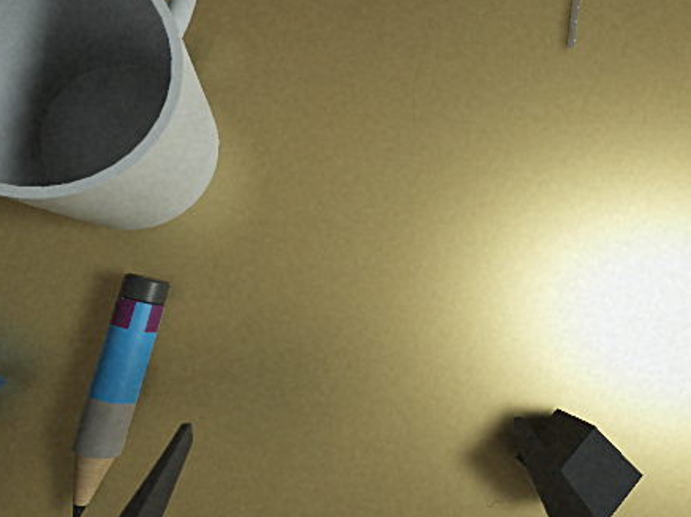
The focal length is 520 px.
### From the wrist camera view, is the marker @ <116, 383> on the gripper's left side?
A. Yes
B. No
A. Yes

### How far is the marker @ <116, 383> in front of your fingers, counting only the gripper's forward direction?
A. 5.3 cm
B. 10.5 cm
A. 5.3 cm

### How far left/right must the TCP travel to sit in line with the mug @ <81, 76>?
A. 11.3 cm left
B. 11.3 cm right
A. 11.3 cm left

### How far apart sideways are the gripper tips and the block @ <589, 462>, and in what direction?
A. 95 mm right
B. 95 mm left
A. 95 mm right

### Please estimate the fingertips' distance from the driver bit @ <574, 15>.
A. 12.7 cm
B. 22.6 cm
B. 22.6 cm

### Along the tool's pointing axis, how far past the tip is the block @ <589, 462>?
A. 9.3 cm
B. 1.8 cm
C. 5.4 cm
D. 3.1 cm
C. 5.4 cm

